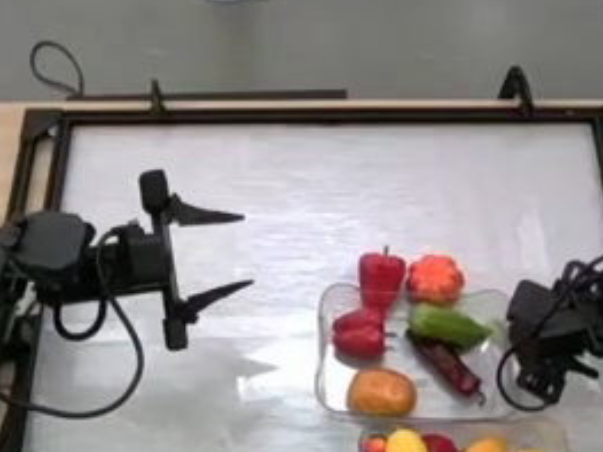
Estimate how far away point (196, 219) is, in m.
0.757
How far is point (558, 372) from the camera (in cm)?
88.9
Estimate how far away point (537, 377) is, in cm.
88.3
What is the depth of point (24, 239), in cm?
65.2
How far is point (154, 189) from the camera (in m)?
0.738
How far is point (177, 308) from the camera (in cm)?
73.7
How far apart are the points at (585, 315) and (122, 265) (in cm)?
48.5
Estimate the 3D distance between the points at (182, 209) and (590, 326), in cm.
44.7
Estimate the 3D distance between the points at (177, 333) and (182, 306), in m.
0.029
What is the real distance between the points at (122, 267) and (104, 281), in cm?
2.7
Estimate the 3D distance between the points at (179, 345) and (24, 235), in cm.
18.2
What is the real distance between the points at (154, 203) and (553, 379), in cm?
51.8
